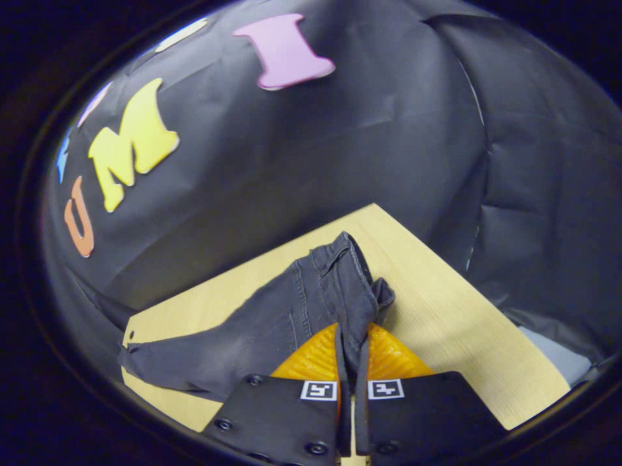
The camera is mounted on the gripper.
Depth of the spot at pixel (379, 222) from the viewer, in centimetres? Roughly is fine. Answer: 40 cm
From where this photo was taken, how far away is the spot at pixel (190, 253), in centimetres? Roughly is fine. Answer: 49 cm
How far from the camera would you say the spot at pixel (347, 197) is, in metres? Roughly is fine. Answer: 0.49 m
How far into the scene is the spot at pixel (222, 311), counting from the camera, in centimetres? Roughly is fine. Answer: 37 cm
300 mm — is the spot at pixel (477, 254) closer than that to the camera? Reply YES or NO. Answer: NO
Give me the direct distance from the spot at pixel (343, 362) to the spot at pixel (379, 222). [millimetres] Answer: 352 mm
